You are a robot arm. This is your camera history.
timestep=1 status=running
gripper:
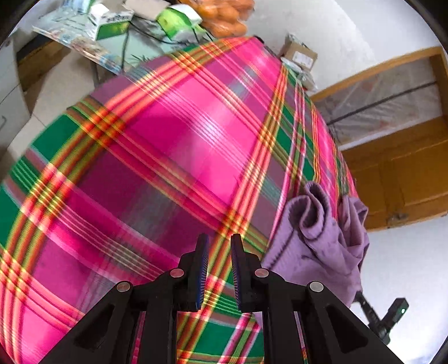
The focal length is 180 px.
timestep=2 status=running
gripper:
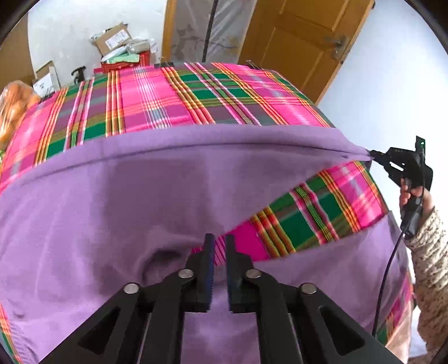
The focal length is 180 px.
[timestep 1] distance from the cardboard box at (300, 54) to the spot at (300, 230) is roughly 1144 mm
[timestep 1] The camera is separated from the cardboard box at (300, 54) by 833 mm.
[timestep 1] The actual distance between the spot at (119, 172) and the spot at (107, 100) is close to 65 mm.
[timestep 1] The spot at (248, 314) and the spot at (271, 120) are 261 mm apart.
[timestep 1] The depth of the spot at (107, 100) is 114 mm.
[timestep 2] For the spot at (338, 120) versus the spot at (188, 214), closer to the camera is the spot at (188, 214).
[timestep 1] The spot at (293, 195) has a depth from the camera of 240 mm.
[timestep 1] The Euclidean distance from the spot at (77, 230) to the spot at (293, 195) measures 250 mm.
